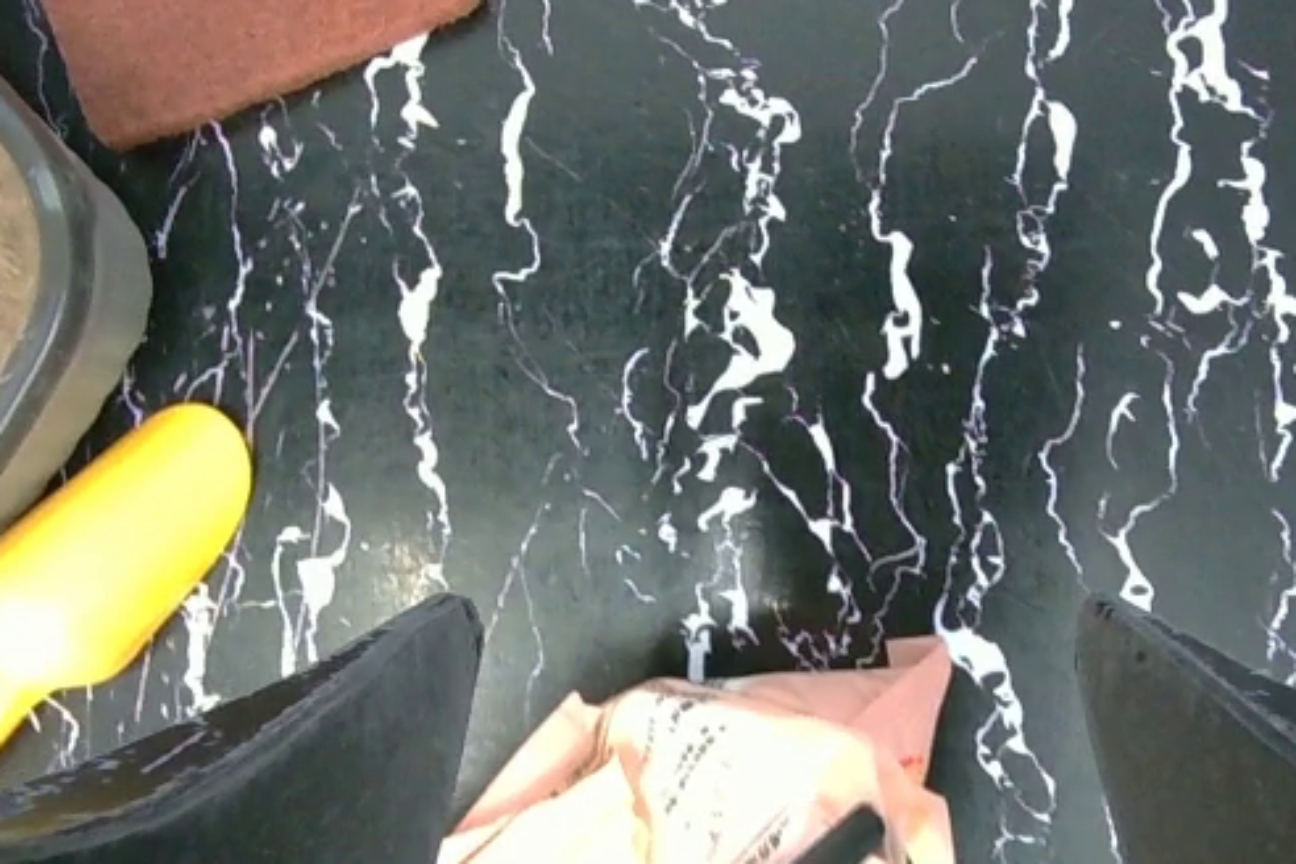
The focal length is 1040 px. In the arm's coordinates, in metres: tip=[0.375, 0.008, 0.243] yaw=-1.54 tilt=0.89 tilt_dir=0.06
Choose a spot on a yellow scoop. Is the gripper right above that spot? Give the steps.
Yellow scoop: pixel (59, 604)
Where the gripper would land: (816, 558)
Offset right in the picture ≈ -0.259 m
Offset up in the picture ≈ -0.012 m
Picture right, in the arm's axes = (cos(yaw), sin(yaw)) = (cos(-1.54), sin(-1.54)) = (0.031, -1.000)
Picture up, in the arm's axes = (-sin(yaw), cos(yaw)) = (1.000, 0.031)
Move = offset right × picture right + offset up × picture up = -0.259 × (0.031, -1.000) + (-0.012) × (1.000, 0.031) = (-0.020, 0.259) m
Goal = tip + move = (0.375, 0.008) + (-0.020, 0.259) = (0.355, 0.267) m
Distance to move = √((-0.020)² + 0.259²) = 0.260 m
Lined up (within 0.02 m)? 0.260 ≥ 0.02, so no
